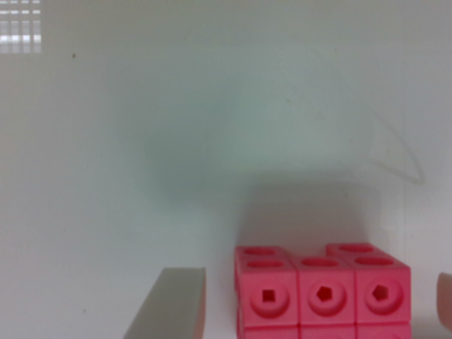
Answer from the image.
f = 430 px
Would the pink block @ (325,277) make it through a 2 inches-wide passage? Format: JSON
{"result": true}
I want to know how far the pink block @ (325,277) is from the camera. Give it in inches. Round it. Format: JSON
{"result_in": 6}
